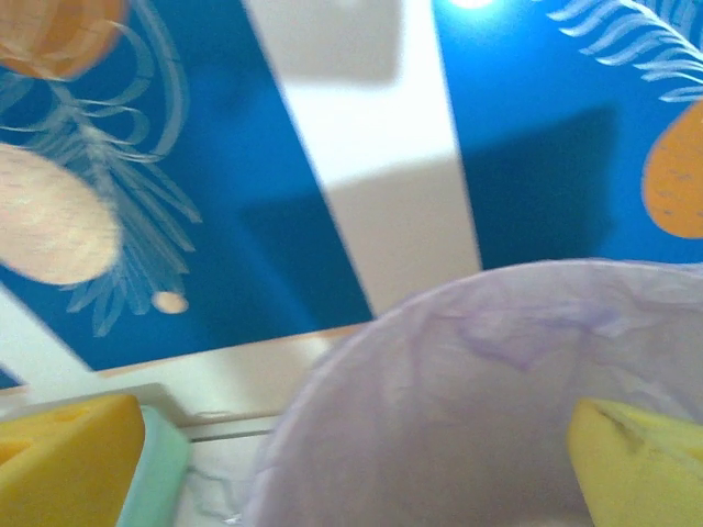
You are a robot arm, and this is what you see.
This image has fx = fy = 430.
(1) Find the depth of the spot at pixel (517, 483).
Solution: 309 mm.
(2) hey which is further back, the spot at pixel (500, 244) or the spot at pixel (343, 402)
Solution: The spot at pixel (500, 244).
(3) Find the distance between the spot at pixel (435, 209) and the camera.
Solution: 398 mm.
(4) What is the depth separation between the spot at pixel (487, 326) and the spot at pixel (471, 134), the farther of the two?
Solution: 98 mm.
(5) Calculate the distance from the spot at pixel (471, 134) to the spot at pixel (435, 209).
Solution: 75 mm.
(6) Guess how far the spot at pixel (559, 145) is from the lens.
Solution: 352 mm.
